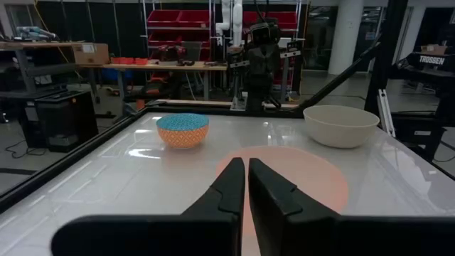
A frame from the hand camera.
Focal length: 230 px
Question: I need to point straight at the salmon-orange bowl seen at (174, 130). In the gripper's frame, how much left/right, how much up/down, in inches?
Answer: It's 5.2 inches to the left and 4.6 inches down.

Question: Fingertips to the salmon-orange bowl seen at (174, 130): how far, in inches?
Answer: The gap is 16.4 inches.

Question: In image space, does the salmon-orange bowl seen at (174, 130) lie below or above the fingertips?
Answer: In the picture, the salmon-orange bowl seen at (174, 130) is above the fingertips.

